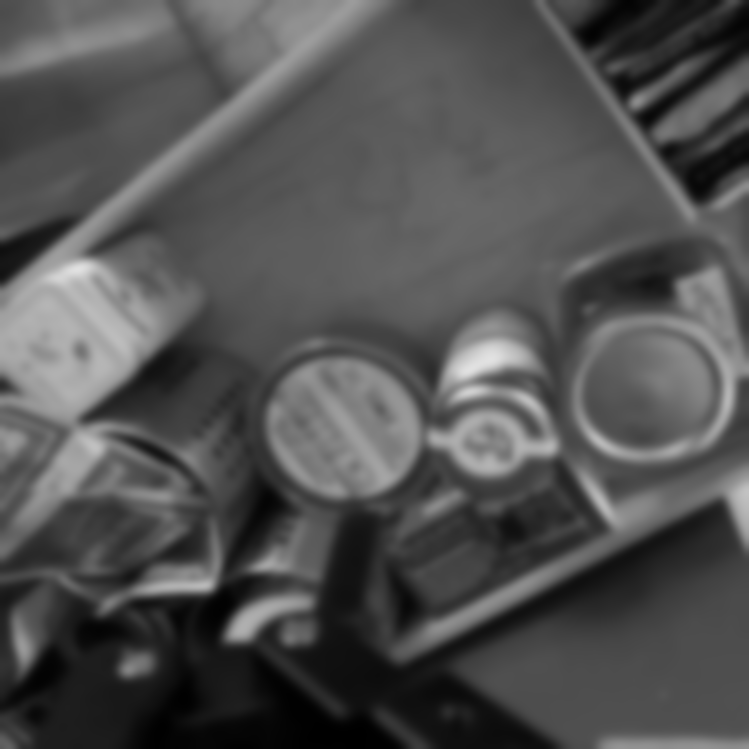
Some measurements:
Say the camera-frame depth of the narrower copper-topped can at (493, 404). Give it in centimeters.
Roughly 44.3 cm.
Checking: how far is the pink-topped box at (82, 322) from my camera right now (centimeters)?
About 45.1 cm.
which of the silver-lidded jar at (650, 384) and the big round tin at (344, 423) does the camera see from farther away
Probably the big round tin.
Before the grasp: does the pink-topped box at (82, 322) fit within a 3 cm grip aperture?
no
